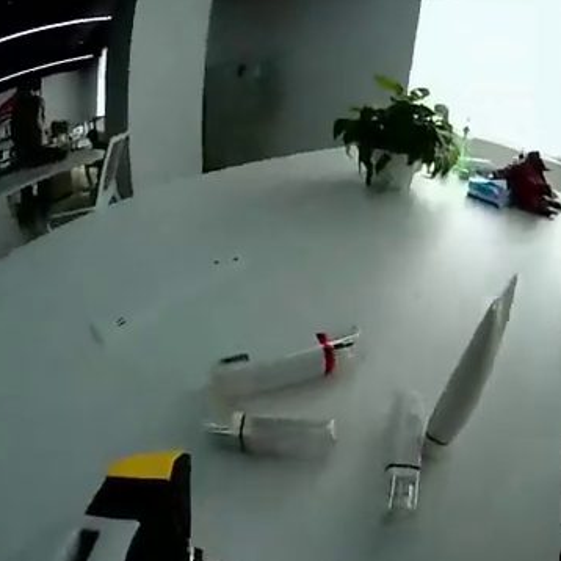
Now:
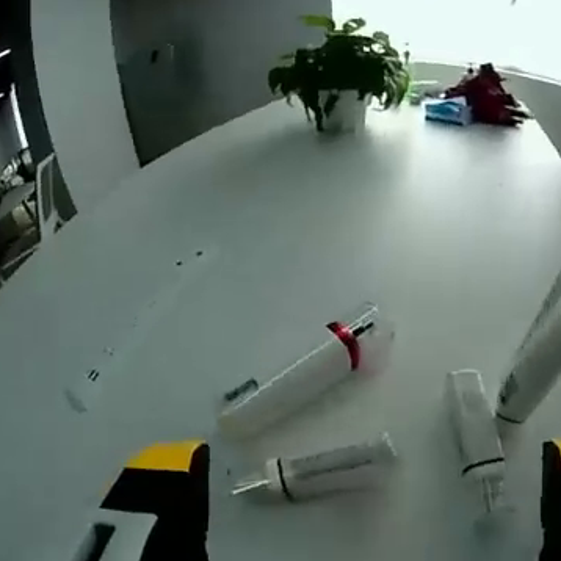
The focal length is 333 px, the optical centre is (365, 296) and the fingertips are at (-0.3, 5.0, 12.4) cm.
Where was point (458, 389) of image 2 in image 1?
[403, 405]
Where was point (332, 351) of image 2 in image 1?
[315, 355]
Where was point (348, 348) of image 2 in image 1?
[326, 356]
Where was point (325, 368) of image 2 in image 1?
[305, 366]
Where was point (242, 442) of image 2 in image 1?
[223, 400]
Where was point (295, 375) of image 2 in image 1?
[280, 364]
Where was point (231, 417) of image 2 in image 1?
[222, 374]
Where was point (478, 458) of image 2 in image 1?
[399, 461]
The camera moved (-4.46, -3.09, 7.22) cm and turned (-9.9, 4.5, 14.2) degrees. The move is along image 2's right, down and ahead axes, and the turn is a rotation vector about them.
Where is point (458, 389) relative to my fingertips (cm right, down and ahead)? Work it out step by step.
Same point in image 1: (403, 405)
Lens distortion: small
With the camera's turn undone = (403, 405) rotated by (9.9, -4.5, -14.2) degrees = (393, 335)
Parallax in x = 393 - 458 = -65 px
Pixels from centre = 393 - 365 = 28 px
Depth = (focal length * move right - pixels from centre * move ahead) / parallax = (333 * (-4.46) - 28 * 7.22) / (-65) = (-1485.18 - 202.16) / (-65) = -1687.34 / (-65) = 26.0 cm
Right of the camera: about 7.7 cm
Down from the camera: about 7.7 cm
From the fingertips = (right, down, depth) - fingertips = (7.7, 7.7, 26.0) - (-0.3, 5.0, 12.4) = (8.0, 2.7, 13.6) cm
Is that point where the fingertips would close? no
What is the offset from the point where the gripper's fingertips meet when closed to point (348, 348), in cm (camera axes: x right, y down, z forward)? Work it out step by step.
Same point in image 1: (326, 356)
Lens distortion: small
With the camera's turn undone = (326, 356) rotated by (9.9, -4.5, -14.2) degrees = (309, 310)
Parallax in x = 309 - 348 = -39 px
Pixels from centre = 309 - 365 = -56 px
Depth = (focal length * move right - pixels from centre * move ahead) / parallax = (333 * (-4.46) - (-56) * 7.22) / (-39) = (-1485.18 - (-404.32)) / (-39) = -1080.86 / (-39) = 27.7 cm
Right of the camera: about -1.5 cm
Down from the camera: about 4.5 cm
From the fingertips = (right, down, depth) - fingertips = (-1.5, 4.5, 27.7) - (-0.3, 5.0, 12.4) = (-1.2, -0.5, 15.3) cm
Is that point where the fingertips would close? no
